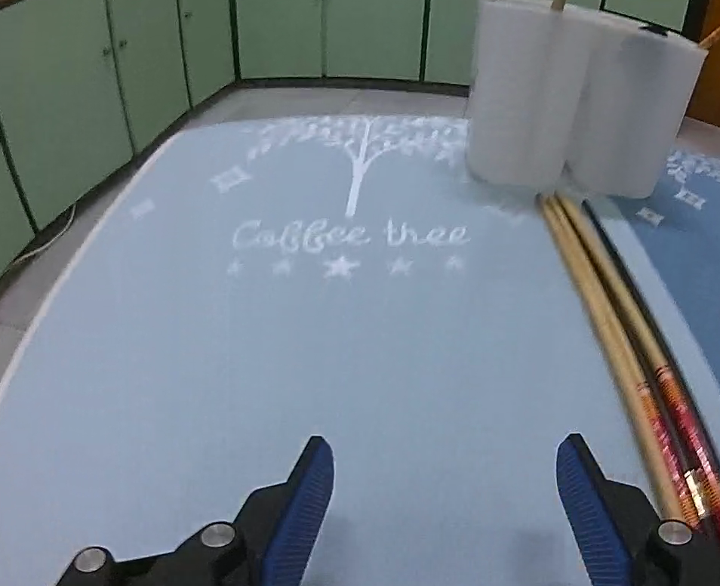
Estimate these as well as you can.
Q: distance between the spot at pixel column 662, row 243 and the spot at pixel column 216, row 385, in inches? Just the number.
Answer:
10.3
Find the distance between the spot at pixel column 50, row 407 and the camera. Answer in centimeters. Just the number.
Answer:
17.4
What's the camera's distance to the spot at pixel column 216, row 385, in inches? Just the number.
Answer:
7.1
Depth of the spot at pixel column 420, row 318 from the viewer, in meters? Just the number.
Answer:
0.204
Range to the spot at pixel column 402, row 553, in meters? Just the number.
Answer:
0.128
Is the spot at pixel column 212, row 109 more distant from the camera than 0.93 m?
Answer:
yes
